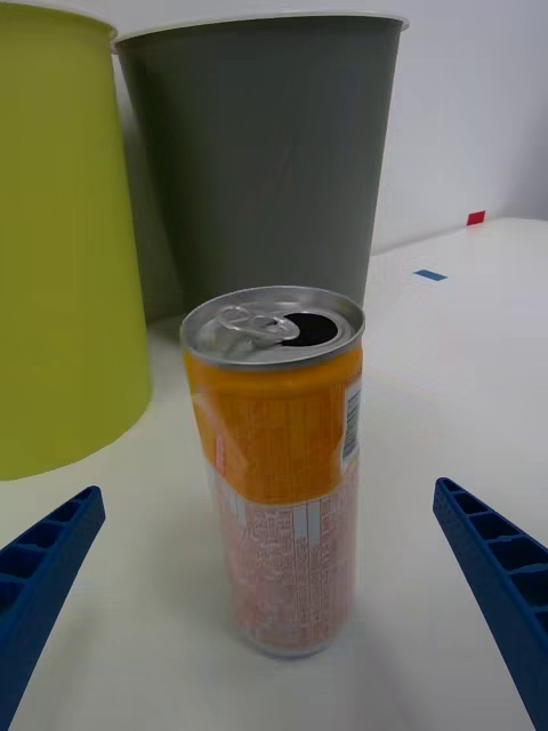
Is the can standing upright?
Yes, the can is standing upright.
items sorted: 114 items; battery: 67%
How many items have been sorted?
114 items have been sorted.
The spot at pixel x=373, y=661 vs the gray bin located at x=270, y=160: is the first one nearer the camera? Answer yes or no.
Yes
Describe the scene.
An opened drink can stands upright on a white surface, between two blue gripper fingers at the edges of the view. Behind it are a yellow-green bin on the left and a dark gray bin, with a white wall in the background. Small red and blue marks are visible off to the right.
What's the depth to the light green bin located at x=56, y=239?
22.0 cm
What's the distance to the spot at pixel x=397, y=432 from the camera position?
28.7 cm
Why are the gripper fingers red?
The gripper fingers are actually blue, not red.
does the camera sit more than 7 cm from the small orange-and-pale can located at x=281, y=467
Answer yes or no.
Yes
